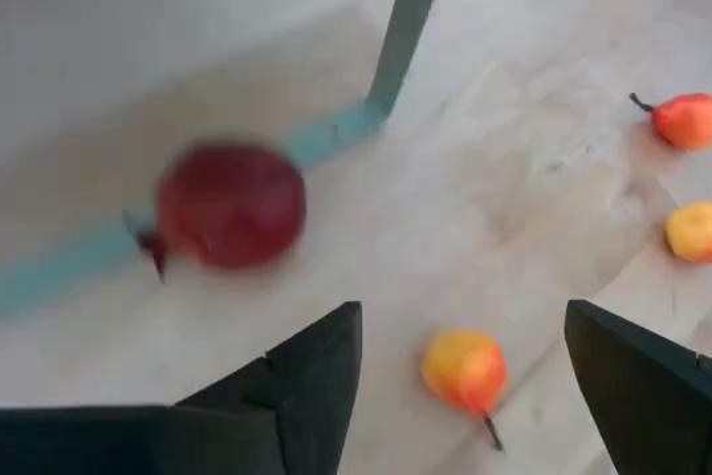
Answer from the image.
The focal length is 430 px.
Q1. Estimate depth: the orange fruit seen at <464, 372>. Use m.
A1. 0.149 m

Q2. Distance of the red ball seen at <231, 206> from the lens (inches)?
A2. 5.0 in

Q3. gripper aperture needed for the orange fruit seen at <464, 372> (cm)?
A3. 3.2 cm

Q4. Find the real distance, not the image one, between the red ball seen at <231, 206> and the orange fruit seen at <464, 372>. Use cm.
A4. 9.3 cm

